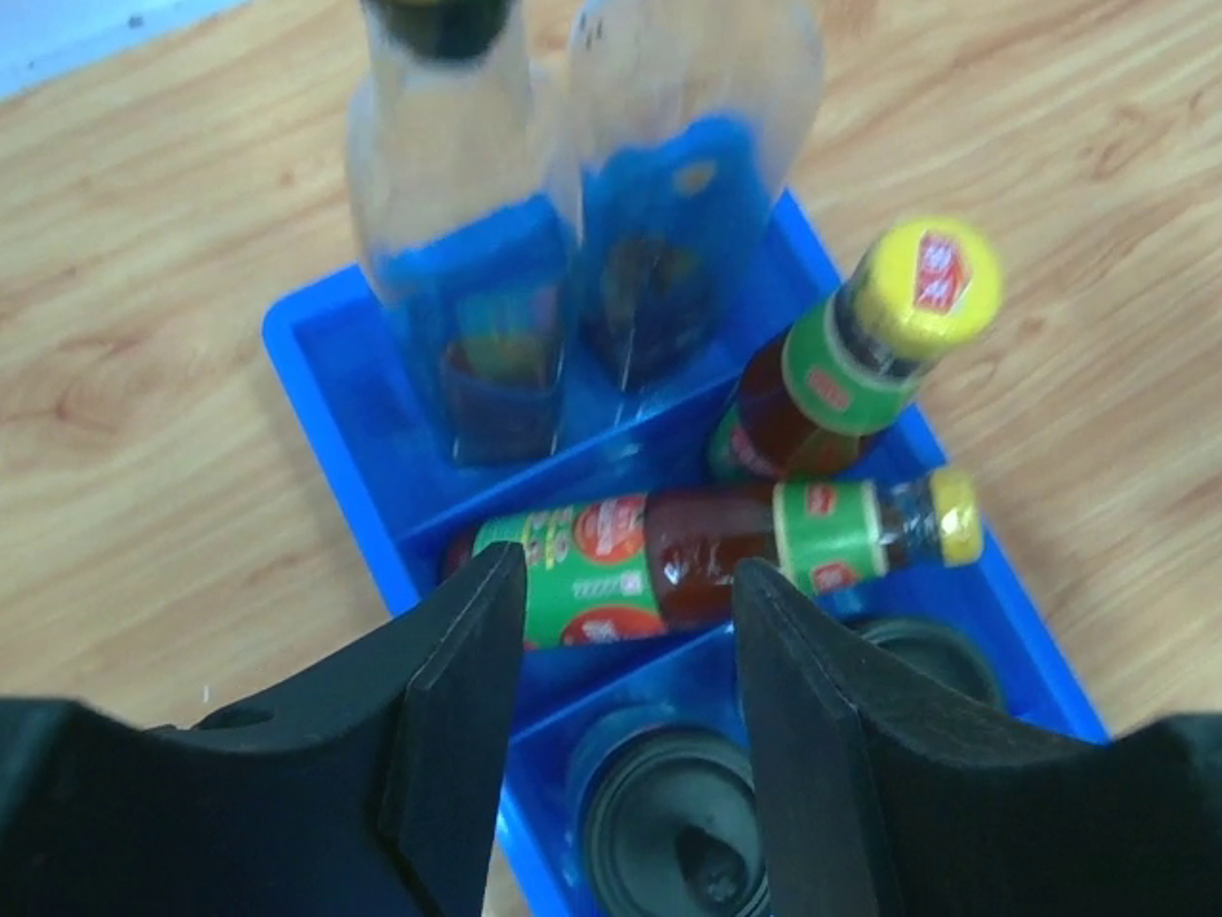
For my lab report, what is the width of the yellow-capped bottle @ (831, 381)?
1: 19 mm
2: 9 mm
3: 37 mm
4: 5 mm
3
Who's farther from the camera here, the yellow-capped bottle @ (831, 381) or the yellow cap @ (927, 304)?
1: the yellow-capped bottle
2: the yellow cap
1
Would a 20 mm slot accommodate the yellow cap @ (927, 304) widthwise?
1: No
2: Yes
1
